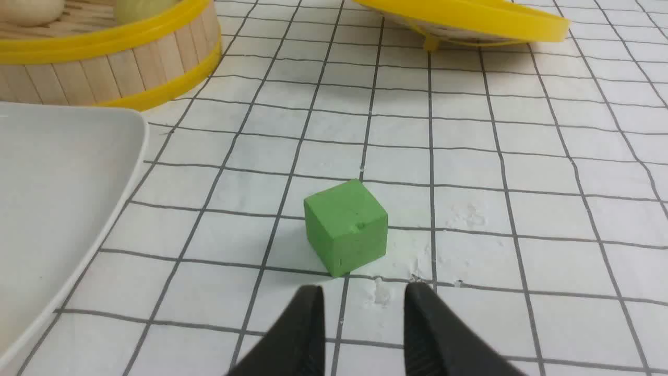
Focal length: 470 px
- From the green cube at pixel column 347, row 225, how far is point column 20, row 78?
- 26.8 cm
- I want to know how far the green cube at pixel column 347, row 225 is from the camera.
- 24.2 cm
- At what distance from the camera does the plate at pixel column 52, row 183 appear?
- 30.6 cm
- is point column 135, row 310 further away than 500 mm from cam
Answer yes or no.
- no
